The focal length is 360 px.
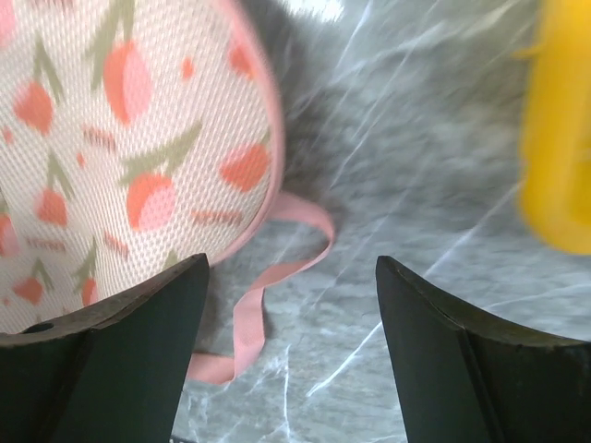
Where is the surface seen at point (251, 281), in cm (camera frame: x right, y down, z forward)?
(-3.3, 4.0, 23.3)

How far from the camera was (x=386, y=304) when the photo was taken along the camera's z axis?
0.433 feet

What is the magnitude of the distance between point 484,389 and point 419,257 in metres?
0.145

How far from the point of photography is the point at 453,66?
15.9 centimetres

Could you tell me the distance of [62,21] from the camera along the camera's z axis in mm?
139

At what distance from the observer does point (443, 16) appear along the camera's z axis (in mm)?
152

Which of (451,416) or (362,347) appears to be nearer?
(451,416)

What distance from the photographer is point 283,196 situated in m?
0.204

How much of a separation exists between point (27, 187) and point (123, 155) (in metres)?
0.066

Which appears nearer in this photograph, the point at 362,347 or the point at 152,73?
the point at 152,73

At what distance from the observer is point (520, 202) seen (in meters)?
0.178

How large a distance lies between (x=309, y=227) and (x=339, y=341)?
0.085 meters

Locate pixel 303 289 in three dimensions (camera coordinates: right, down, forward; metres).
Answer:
(0.000, 0.044, 0.227)

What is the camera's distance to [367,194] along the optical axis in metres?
0.193

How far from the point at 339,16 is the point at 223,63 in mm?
62

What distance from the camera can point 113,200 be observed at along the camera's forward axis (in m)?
0.164

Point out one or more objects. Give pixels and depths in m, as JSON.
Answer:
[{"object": "thin pink strap", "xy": [248, 327], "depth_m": 0.248}]
